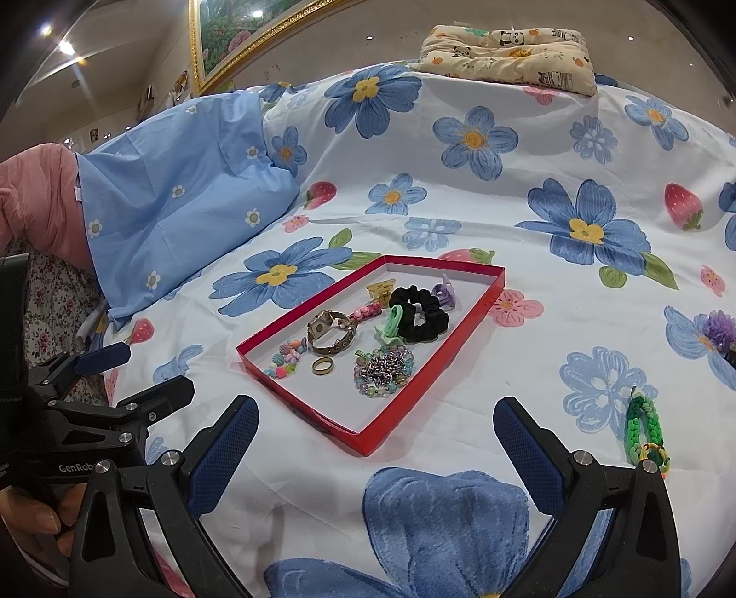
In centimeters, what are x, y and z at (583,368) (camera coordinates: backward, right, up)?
(-20.8, 19.5, -5.0)

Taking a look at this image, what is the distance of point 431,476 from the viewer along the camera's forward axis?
0.474 feet

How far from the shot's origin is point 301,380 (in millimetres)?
279

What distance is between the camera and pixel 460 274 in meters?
0.39

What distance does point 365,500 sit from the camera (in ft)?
0.45

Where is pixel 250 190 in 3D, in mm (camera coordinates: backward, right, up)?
(-687, -346, 352)

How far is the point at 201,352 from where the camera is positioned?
0.967 ft

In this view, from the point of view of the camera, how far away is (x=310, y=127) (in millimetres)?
659

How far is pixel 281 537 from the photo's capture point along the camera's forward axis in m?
0.13

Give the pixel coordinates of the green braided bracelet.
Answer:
[644, 435]

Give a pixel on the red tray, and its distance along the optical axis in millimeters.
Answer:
[368, 444], 184 millimeters

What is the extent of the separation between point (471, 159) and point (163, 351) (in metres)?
0.68

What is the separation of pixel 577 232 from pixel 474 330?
0.35m

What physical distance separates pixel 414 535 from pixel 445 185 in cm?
61.4

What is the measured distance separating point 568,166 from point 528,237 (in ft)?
0.72

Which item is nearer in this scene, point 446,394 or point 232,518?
point 232,518

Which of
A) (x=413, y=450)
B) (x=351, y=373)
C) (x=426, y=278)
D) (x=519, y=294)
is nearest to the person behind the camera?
(x=413, y=450)

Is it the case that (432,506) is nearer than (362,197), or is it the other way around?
(432,506)

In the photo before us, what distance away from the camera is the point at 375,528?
0.13 metres
